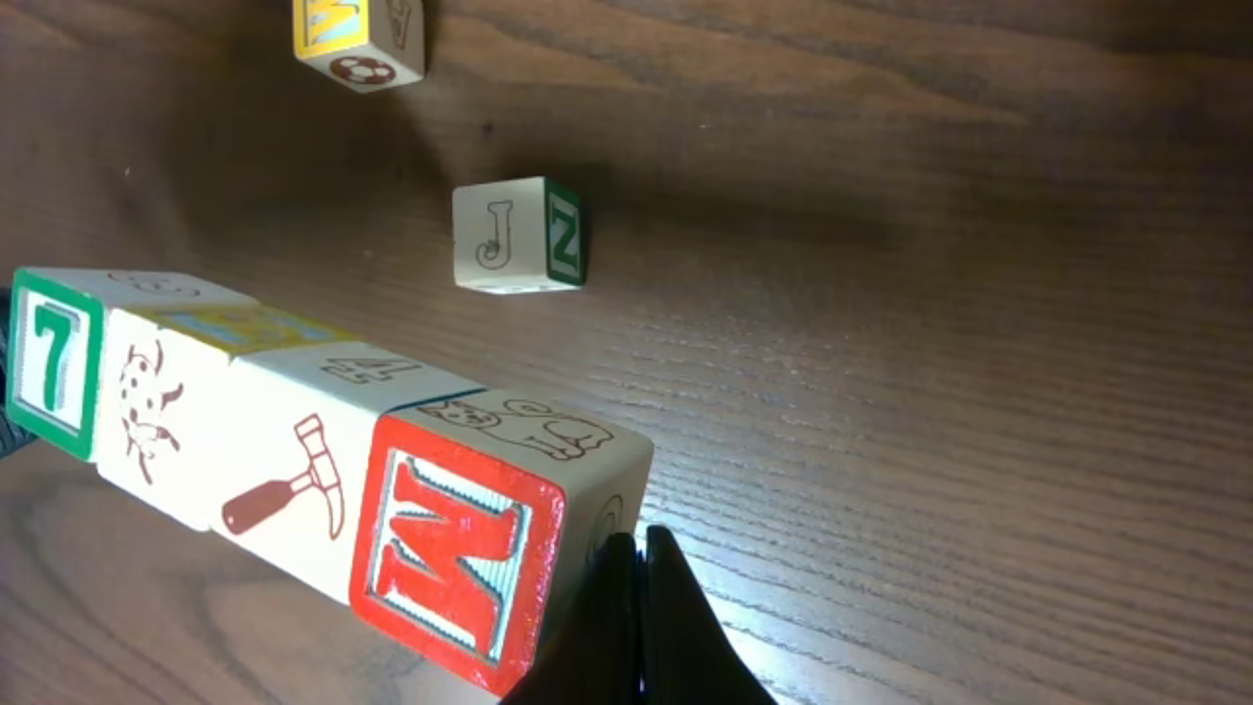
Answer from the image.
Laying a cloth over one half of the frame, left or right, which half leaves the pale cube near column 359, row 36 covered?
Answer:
Left
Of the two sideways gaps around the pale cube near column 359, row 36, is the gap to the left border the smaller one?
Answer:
Yes
